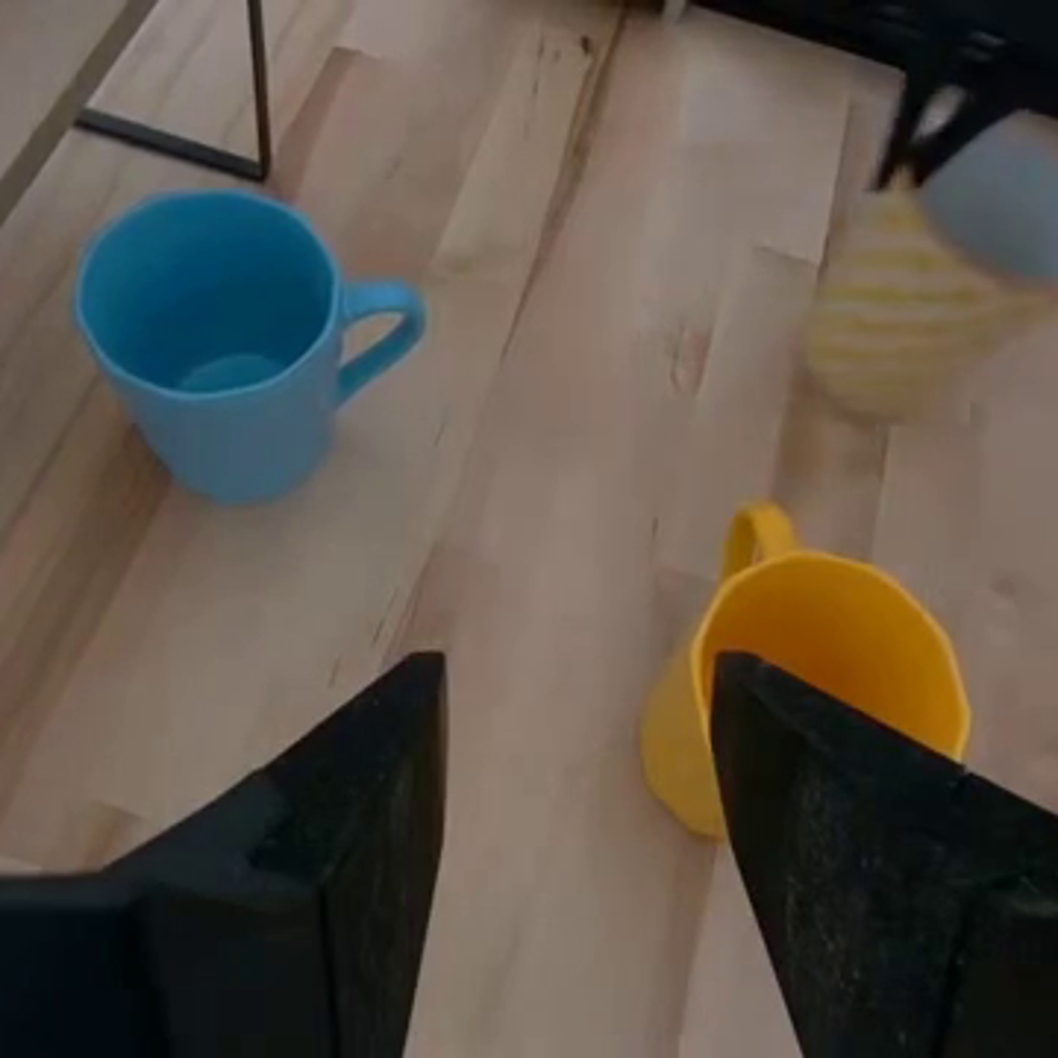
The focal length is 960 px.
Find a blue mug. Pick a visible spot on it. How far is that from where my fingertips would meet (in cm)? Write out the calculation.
Where the fingertips would meet: pixel (595, 705), depth: about 11.0 cm
Blue mug: pixel (216, 298), depth: about 37.2 cm
Forward = object depth - fingertip depth = 37.2 - 11.0 = 26.2 cm
Right of the fingertips: about -12.4 cm
Down from the fingertips: about -11.3 cm
Straight-line distance = sqrt(forward^2 + right^2 + down^2) = sqrt(26.2^2 + (-12.4)^2 + (-11.3)^2) = 31.1 cm
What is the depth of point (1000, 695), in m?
0.404
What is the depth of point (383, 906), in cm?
7.4
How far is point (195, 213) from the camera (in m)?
0.336
